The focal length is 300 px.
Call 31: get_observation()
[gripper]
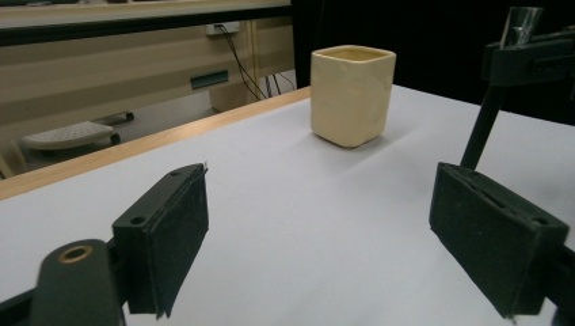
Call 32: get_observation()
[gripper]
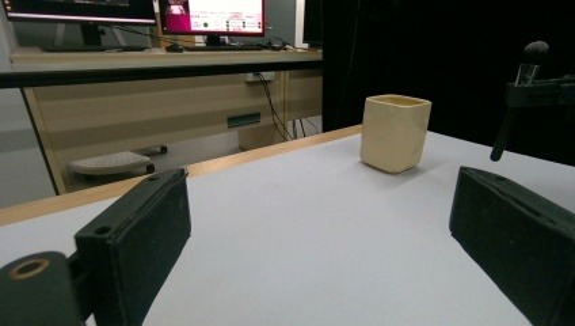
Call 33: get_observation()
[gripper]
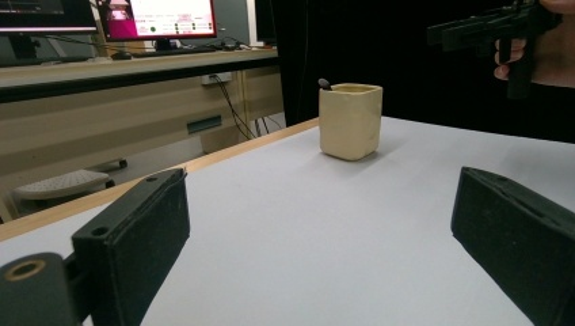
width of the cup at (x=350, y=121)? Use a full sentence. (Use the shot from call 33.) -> The real-world width of the cup at (x=350, y=121) is close to 3.8 inches.
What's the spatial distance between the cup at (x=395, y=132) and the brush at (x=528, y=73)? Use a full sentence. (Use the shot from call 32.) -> Going straight from the cup at (x=395, y=132) to the brush at (x=528, y=73) covers 6.4 inches.
